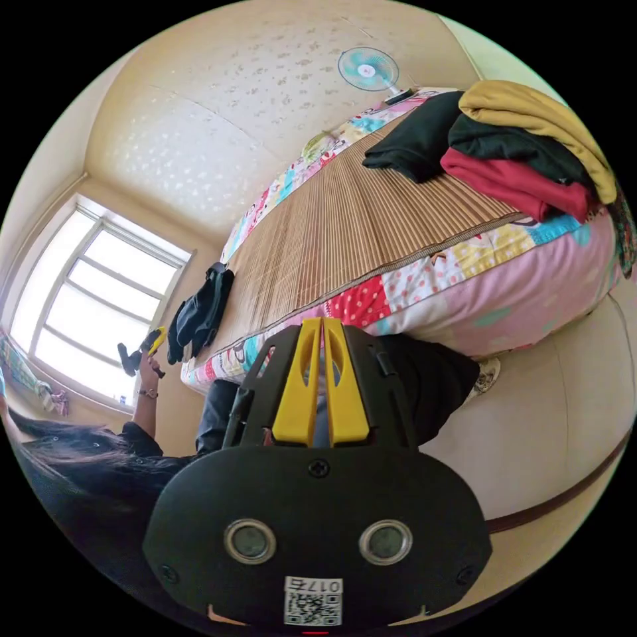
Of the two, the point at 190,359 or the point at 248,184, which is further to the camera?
the point at 248,184

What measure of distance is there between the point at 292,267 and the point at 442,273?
393 mm

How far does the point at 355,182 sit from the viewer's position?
1.503ft

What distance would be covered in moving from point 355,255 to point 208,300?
0.788 meters

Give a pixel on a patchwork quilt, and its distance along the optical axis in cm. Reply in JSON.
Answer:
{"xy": [411, 284], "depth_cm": 24.5}

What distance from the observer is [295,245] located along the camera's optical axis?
1.835 feet

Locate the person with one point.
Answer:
(86, 458)

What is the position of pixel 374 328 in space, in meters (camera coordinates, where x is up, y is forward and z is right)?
(-0.005, 0.287, 0.091)

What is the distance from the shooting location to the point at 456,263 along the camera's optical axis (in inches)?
7.91

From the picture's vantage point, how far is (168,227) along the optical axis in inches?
65.72

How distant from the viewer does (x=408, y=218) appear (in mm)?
281

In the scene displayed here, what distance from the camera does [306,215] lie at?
23.69 inches

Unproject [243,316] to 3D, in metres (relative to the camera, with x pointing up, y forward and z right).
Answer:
(0.031, 0.629, -0.263)

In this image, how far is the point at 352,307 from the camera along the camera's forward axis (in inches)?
11.96

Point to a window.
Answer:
(93,312)

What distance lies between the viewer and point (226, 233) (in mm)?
2037

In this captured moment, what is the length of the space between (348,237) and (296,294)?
17.7cm

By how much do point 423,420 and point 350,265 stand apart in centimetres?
30.7

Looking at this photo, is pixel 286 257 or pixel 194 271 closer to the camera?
pixel 286 257

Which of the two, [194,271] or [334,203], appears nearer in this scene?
[334,203]
